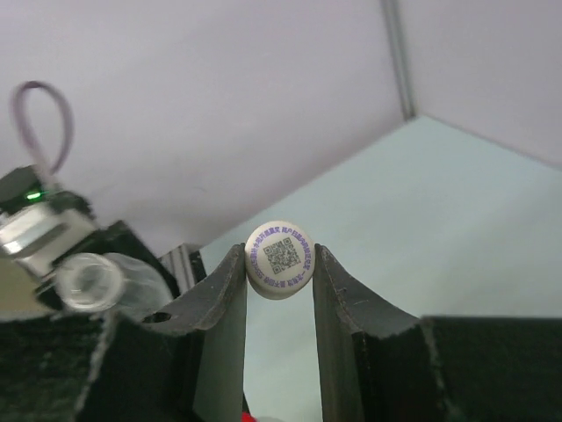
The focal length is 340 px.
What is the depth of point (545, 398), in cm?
3.0
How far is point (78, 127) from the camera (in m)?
0.700
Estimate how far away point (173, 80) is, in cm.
72.2
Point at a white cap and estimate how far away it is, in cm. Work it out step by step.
Location: (279, 259)
Opposite edges: (280, 221), (280, 299)
Span in the image = 299 - 221 = 78 px
True span ~ 3.0 cm
Distance from the camera = focal length * true span / span in the image = 340 * 3.0 / 78 = 13.1 cm
